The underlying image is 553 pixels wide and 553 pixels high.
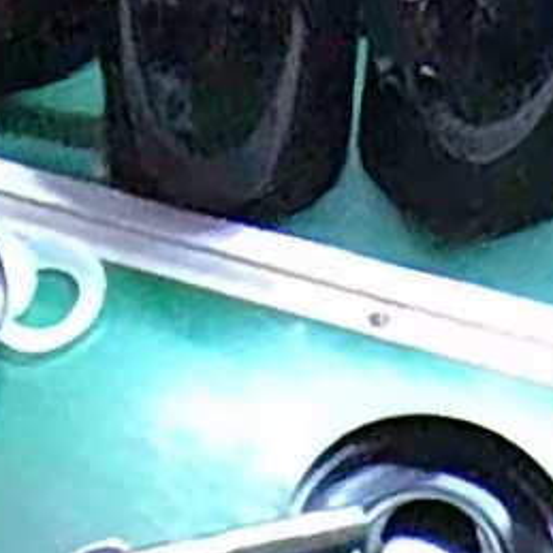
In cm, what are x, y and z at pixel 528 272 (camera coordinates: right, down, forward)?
(13.7, -0.2, 75.1)

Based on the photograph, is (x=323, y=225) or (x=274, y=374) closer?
(x=274, y=374)

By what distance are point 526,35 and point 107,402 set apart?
0.260 metres

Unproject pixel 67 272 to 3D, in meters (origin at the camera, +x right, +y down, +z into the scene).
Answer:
(-0.100, -0.002, 0.673)

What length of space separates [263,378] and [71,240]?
11.8cm

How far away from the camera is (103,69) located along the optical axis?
71.3 cm

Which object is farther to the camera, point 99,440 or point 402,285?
point 402,285

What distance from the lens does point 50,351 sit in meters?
0.640

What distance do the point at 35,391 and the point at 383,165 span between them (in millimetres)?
208

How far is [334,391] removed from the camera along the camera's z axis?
635 mm

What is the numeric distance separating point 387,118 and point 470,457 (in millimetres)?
174

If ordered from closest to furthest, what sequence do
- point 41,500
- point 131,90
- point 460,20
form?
point 41,500 < point 460,20 < point 131,90

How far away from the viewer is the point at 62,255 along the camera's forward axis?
2.210 ft

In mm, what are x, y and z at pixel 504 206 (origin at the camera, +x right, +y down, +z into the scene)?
(120, -37, 727)

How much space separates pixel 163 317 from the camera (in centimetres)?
66.3

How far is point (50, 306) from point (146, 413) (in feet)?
0.256

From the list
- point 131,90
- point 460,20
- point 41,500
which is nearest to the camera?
point 41,500

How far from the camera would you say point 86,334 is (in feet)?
2.127

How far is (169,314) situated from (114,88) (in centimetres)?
13.0

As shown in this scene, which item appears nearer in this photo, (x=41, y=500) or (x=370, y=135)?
(x=41, y=500)

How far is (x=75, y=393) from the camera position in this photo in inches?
24.54

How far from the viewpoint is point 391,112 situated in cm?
67.5

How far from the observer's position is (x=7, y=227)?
2.254 ft
